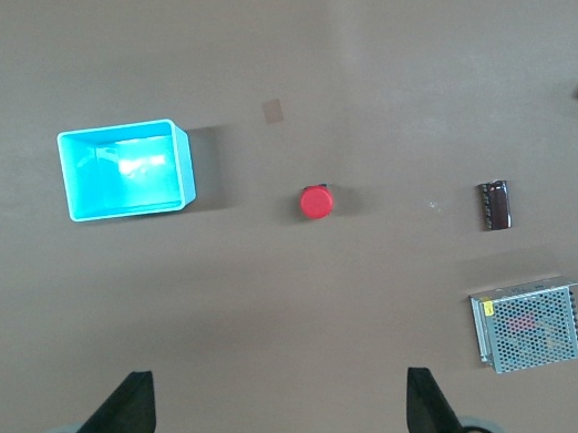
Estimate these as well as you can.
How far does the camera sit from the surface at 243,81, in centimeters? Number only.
57.1

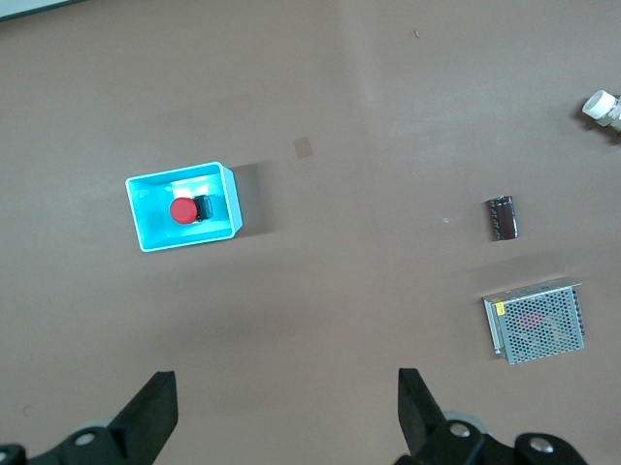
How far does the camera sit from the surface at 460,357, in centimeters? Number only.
60.2

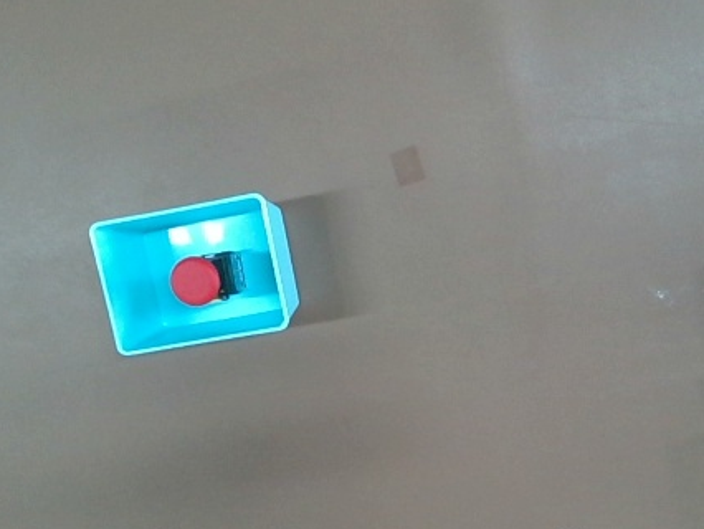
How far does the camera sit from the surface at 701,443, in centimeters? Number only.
53.6

